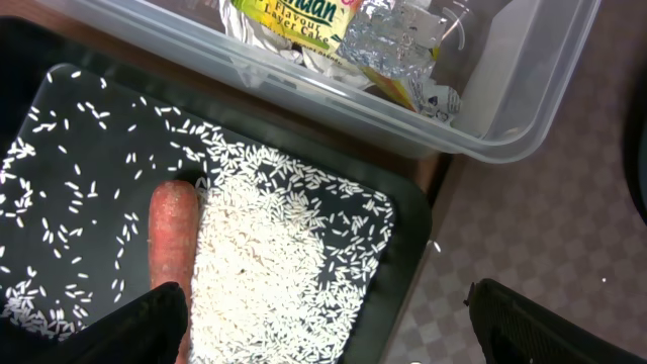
Which way should the camera pan to bring the carrot to the centre of the view, left or right? Return JSON.
Answer:
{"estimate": "left"}
If the camera had to dodge the carrot, which way should it dodge, right or left? Return JSON.
Answer:
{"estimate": "right"}
